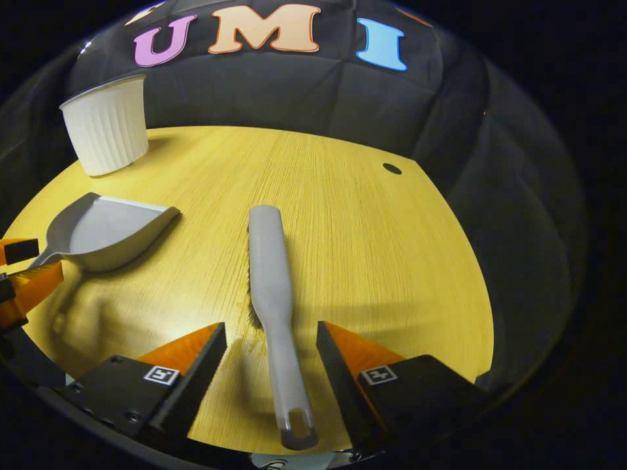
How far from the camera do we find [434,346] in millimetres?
185

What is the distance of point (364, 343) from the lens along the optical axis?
0.095 meters

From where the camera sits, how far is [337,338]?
10.1 centimetres

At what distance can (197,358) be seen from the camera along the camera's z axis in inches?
2.67
